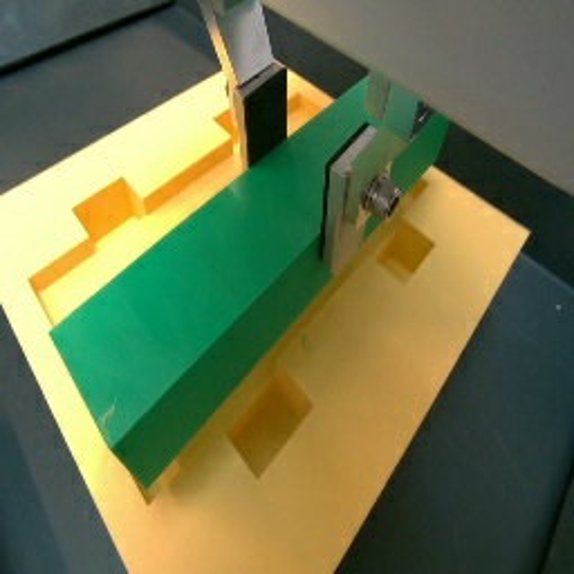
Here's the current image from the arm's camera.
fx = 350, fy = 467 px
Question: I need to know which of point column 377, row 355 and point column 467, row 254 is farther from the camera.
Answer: point column 467, row 254

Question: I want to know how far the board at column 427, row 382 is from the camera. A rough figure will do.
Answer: about 154 mm

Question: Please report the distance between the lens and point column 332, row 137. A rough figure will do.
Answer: about 151 mm

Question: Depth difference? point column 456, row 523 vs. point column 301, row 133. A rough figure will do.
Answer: about 25 mm

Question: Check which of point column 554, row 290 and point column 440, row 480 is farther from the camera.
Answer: point column 554, row 290

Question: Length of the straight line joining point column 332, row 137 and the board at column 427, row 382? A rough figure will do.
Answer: about 91 mm

